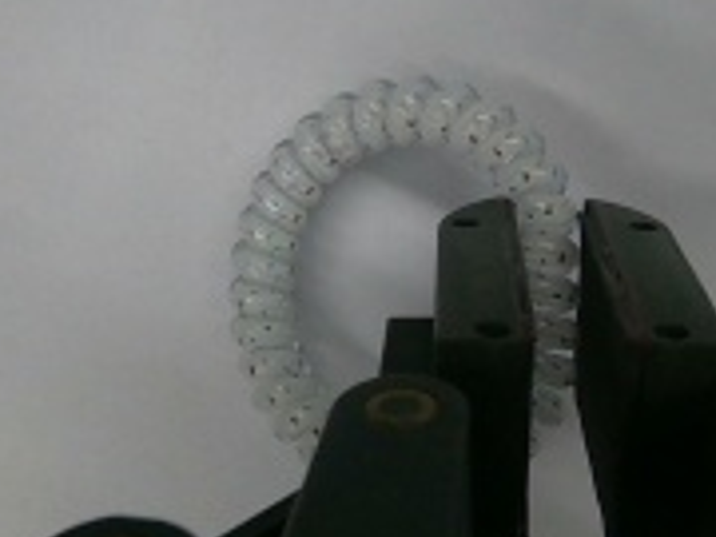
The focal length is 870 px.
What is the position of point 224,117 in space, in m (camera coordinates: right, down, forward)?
(-0.019, -0.022, 0.130)

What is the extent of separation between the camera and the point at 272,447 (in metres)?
0.13

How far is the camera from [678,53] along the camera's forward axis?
0.12 meters

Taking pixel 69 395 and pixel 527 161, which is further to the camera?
pixel 69 395

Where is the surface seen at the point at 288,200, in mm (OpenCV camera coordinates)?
(-9, -10, 124)

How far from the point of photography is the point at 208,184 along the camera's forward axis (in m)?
0.13

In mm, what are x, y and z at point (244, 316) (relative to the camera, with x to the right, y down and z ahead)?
(-15, 6, 118)

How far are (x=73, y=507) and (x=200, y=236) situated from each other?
0.151 feet

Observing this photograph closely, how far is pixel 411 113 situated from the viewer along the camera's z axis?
0.352 ft

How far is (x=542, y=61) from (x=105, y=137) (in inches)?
2.57

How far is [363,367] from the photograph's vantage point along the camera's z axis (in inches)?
4.99

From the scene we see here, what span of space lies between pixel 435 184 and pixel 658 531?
63 millimetres

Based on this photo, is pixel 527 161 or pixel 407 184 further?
pixel 407 184

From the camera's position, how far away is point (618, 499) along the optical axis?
75 millimetres

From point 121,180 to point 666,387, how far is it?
8.9 cm

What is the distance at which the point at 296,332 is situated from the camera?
126 millimetres

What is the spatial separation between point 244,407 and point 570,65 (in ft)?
0.23

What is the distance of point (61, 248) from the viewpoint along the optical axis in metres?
0.14

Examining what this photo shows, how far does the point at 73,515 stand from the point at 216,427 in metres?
0.03

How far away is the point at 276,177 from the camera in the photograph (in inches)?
4.94

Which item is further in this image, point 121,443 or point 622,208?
point 121,443
